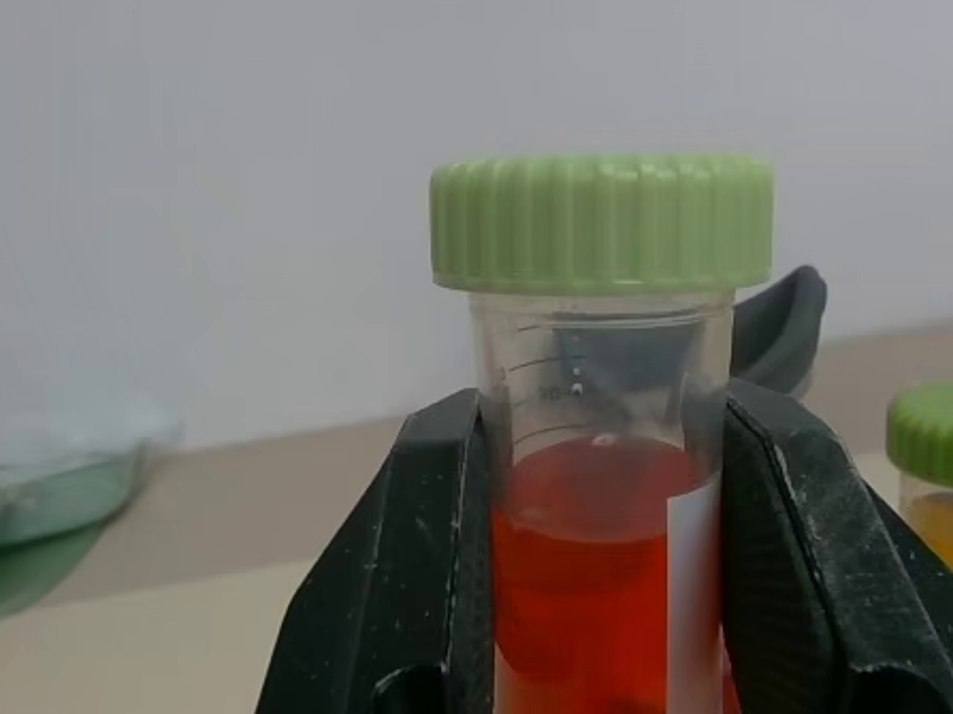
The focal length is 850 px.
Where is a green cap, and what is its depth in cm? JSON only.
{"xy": [630, 222], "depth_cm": 6.8}
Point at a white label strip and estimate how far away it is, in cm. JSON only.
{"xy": [696, 563], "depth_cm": 8.1}
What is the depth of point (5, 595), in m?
0.400
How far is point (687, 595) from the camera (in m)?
0.081
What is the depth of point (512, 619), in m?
0.083
